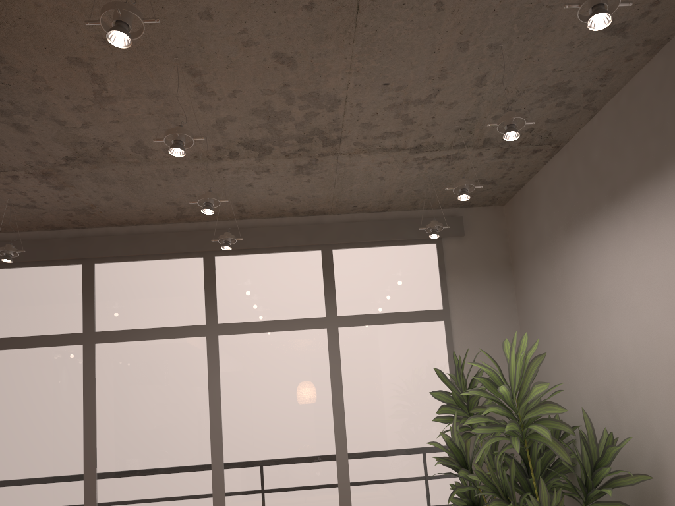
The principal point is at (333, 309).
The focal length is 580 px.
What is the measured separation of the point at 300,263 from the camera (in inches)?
199

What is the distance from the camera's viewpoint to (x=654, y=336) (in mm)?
3129

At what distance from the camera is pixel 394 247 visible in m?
5.11

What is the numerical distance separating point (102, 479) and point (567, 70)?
14.3 ft

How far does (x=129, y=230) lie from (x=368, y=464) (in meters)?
2.85

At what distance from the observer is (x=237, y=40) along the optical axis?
2.60m

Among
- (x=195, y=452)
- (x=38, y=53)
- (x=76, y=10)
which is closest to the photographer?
(x=76, y=10)

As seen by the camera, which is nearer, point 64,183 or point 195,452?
point 64,183

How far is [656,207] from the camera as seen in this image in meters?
3.04

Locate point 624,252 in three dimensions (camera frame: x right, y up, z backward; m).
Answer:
(1.69, 0.33, -3.37)

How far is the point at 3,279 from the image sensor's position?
4.91 meters

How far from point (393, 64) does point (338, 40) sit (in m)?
0.36

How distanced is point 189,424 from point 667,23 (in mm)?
4131

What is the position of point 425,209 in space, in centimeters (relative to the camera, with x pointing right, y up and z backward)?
(82, 89, -519)

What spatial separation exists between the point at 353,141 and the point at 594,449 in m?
2.31

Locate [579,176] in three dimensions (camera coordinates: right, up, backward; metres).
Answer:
(1.62, 0.88, -3.84)

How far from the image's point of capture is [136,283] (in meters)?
4.95

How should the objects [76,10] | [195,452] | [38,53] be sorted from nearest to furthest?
[76,10], [38,53], [195,452]

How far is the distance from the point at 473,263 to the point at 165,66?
3215mm

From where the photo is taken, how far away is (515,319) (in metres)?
5.07

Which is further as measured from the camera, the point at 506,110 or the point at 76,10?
the point at 506,110

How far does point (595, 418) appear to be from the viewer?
3.83 metres

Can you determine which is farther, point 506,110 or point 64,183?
point 64,183
